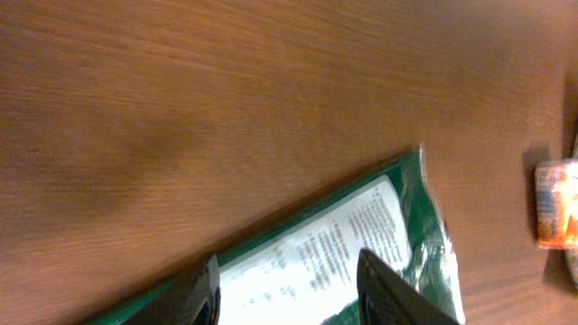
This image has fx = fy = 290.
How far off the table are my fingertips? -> 0.047 m
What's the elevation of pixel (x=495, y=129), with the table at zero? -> 0.000 m
